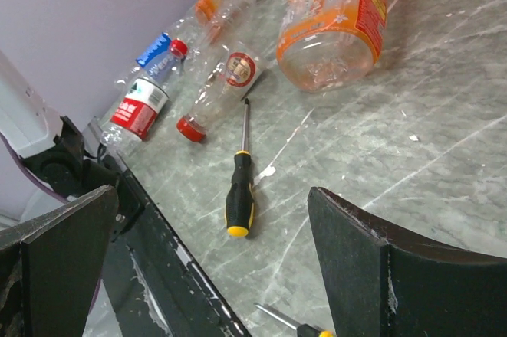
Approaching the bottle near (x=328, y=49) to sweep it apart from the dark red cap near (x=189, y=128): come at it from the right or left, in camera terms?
left
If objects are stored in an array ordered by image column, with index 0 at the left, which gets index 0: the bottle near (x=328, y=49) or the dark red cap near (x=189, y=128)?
the dark red cap
